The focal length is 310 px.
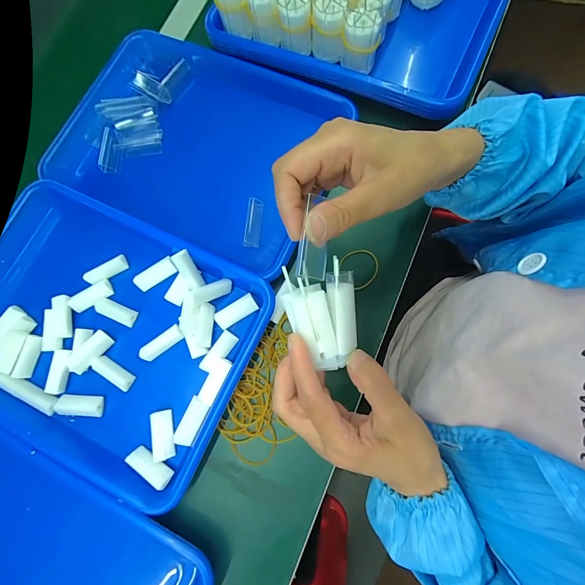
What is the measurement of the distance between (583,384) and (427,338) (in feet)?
0.571

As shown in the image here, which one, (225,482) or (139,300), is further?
(139,300)

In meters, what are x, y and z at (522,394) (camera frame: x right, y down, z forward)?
(0.157, 0.069, 0.210)

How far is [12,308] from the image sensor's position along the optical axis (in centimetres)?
34.2

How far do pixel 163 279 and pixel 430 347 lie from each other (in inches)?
12.09

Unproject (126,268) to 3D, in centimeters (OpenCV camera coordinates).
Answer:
(-19.2, -2.8, 35.2)

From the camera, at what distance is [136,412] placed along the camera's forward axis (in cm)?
32.6

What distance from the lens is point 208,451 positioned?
310mm

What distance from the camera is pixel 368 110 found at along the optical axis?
374 millimetres

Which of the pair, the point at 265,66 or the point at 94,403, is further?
the point at 265,66

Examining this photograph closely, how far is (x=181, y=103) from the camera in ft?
1.288

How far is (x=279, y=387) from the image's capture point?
220 millimetres

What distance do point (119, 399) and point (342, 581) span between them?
790mm

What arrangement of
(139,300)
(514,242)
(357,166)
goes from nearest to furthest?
(357,166), (514,242), (139,300)

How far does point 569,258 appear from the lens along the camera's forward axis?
8.48 inches

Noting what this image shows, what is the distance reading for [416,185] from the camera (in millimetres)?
190

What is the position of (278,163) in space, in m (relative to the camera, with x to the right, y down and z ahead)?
(-0.009, -0.078, 0.183)

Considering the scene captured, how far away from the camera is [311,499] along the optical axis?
0.294m

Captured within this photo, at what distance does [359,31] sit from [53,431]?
524 mm

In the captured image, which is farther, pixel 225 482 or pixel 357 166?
pixel 225 482

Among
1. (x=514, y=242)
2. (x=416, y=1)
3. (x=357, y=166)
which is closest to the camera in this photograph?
(x=357, y=166)

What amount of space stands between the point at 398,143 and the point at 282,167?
0.072m

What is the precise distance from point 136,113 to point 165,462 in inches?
16.17
